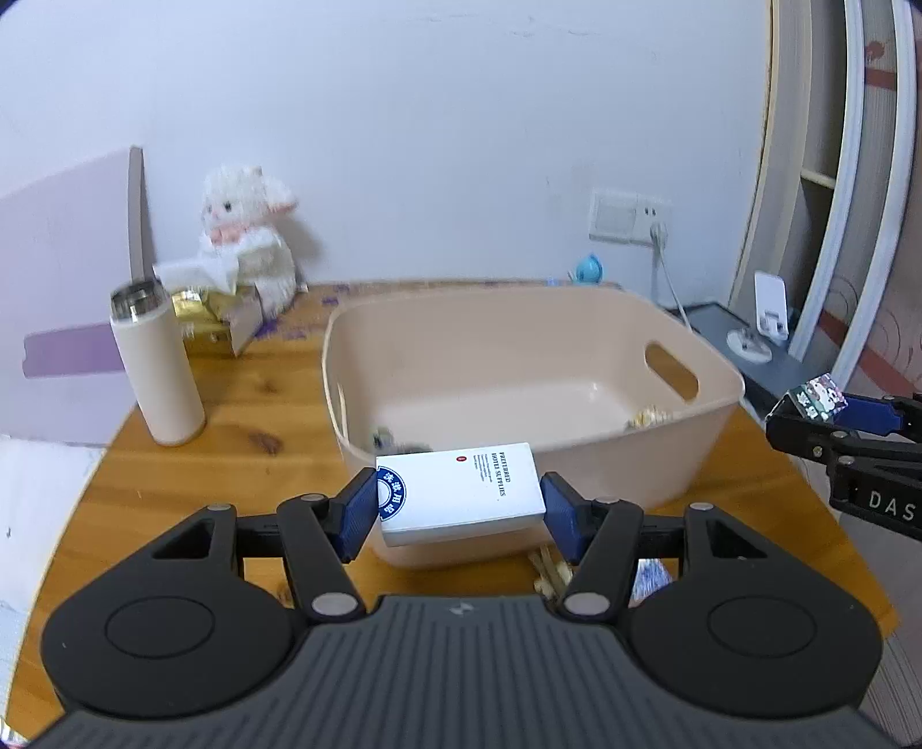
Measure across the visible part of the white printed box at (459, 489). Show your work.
True size ~ 3.2 cm
Edge pixels: (455, 450), (464, 538)
Size in pixels = sqrt((464 - 455)**2 + (538 - 450)**2) = 88 px
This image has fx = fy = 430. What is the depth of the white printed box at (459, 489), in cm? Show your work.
Distance = focal length * true size / size in pixels = 430 * 3.2 / 88 = 15.6 cm
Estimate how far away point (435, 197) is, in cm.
65.4
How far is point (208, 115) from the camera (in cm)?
50.1
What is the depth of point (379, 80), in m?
0.532
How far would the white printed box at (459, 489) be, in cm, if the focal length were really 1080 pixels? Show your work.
Distance = focal length * true size / size in pixels = 1080 * 3.2 / 88 = 39.3 cm
